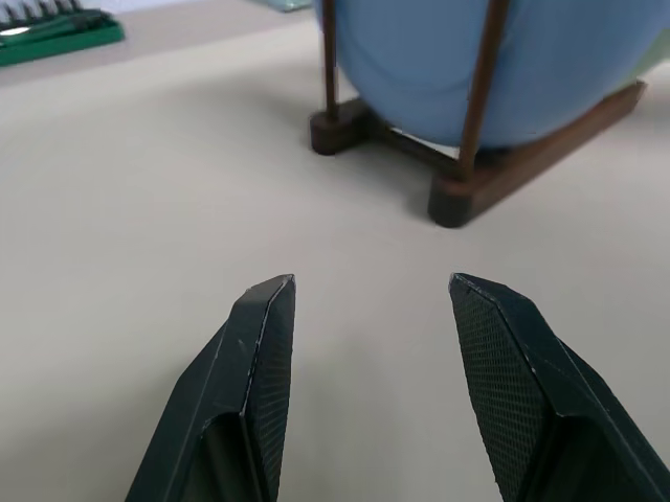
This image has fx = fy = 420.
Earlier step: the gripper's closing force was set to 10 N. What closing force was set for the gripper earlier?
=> 10 N
Calculate the distance from the spot at (x=195, y=364) to the blue plate at (x=529, y=78). (Unit: cm) Answer in a sentence.
=> As the crow flies, the spot at (x=195, y=364) to the blue plate at (x=529, y=78) is 16.2cm.
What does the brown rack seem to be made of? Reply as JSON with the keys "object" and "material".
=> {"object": "brown rack", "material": "wood"}
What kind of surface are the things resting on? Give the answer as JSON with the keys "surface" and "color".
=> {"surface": "smooth, flat tabletop", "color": "off-white"}
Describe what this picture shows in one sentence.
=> Two dark gripper fingers point across a pale surface towards a brown rack holding a blue dish, with a green bristled object at the top left.
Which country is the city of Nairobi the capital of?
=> Nairobi is the capital of Kenya.
